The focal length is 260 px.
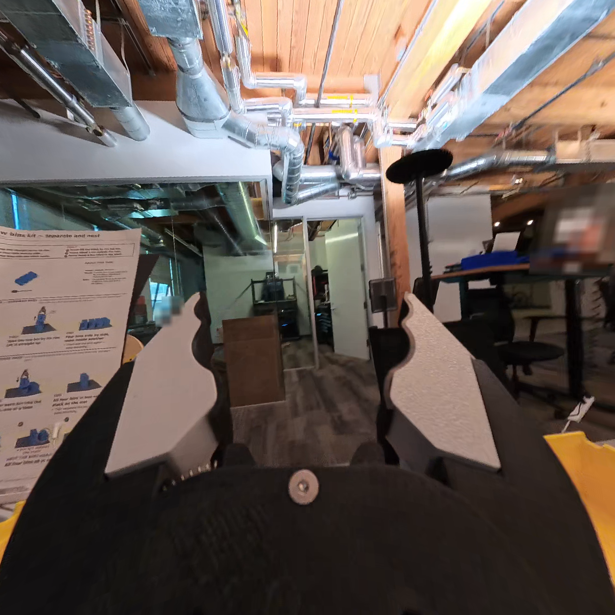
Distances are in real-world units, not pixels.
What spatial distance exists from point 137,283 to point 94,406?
500 millimetres

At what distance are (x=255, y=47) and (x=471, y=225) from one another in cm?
453.4

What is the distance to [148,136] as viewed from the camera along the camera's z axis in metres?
2.523

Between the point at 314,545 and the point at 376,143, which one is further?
the point at 376,143

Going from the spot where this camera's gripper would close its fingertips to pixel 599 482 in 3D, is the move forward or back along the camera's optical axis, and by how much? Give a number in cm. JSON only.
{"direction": "forward", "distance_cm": 25.8}

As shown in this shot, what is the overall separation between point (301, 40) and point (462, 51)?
59.17 inches

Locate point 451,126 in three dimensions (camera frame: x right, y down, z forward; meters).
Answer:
(1.356, -1.702, 2.424)

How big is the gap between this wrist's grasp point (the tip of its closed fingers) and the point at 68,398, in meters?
0.476

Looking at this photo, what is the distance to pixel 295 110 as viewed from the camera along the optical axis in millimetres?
2426

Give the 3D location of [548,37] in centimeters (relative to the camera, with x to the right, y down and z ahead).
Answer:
(150.9, -168.8, 161.4)

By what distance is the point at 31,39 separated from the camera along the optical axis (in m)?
1.522

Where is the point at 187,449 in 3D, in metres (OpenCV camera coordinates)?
(-0.029, 0.035, 0.063)

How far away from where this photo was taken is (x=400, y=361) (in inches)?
30.83

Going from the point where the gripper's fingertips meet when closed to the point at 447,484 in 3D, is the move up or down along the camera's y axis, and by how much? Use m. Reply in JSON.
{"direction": "down", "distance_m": 0.051}

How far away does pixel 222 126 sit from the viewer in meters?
2.431

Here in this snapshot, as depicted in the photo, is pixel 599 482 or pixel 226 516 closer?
pixel 226 516

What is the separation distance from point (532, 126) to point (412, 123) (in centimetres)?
232.5

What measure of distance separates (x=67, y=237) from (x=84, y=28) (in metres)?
2.085

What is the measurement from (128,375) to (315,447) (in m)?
2.083

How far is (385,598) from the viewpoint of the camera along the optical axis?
3.8 centimetres

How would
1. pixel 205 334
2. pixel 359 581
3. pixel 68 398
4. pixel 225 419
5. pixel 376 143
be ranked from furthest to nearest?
pixel 376 143, pixel 68 398, pixel 205 334, pixel 225 419, pixel 359 581

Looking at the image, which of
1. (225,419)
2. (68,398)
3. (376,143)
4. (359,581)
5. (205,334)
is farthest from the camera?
(376,143)

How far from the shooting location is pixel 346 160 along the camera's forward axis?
117.65 inches

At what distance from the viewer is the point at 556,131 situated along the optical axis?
3493 mm

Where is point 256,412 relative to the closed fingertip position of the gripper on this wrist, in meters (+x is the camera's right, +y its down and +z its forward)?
(-0.517, 1.067, 2.447)

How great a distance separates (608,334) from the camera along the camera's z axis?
12.418 ft

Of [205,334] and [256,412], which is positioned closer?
[205,334]
